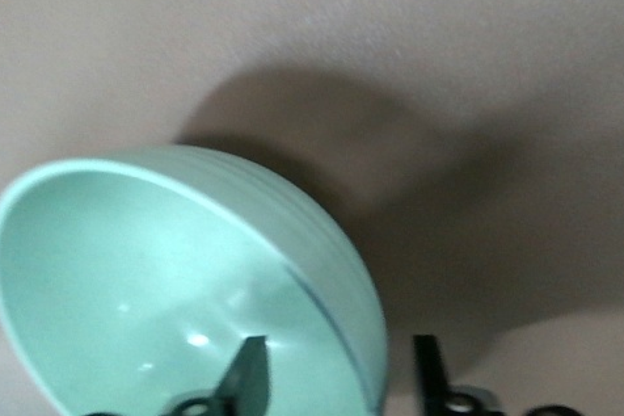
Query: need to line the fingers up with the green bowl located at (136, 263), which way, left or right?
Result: To bring the tool in line with the green bowl located at (136, 263), nudge it left.
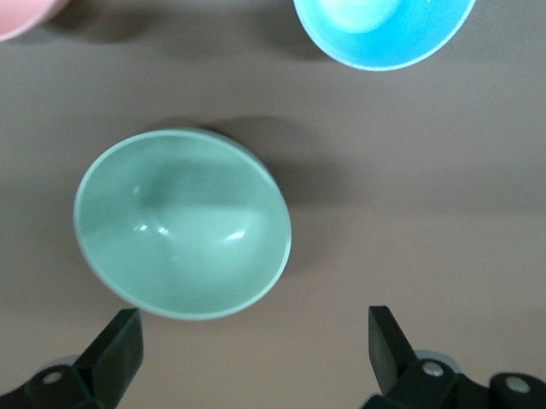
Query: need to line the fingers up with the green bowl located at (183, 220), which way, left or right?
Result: To bring the tool in line with the green bowl located at (183, 220), nudge it left.
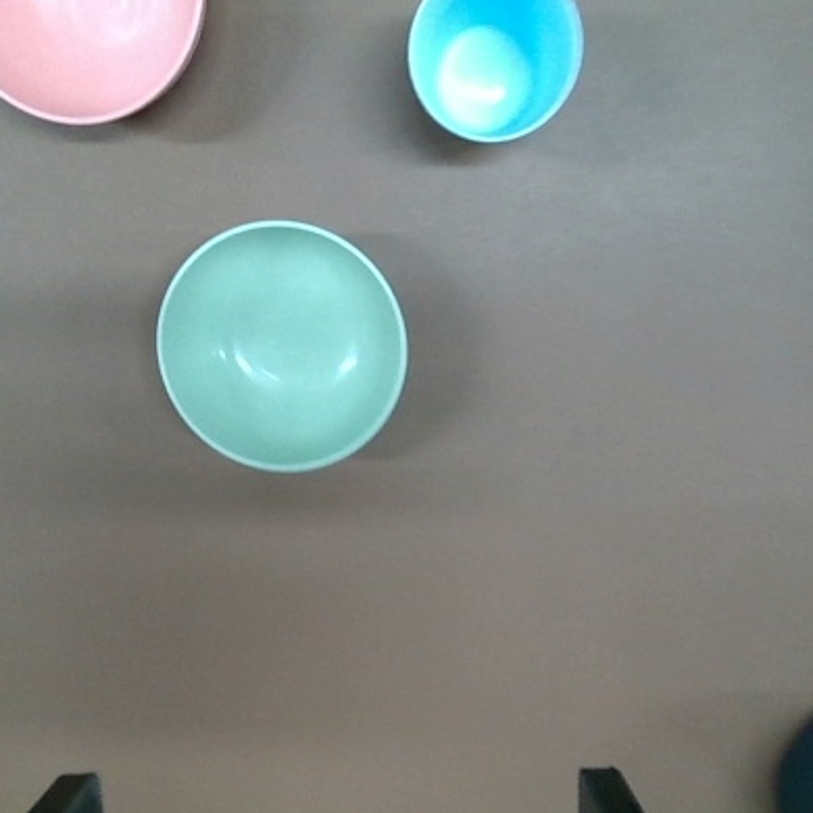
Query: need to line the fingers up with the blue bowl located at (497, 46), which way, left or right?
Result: To bring the tool in line with the blue bowl located at (497, 46), nudge it right.
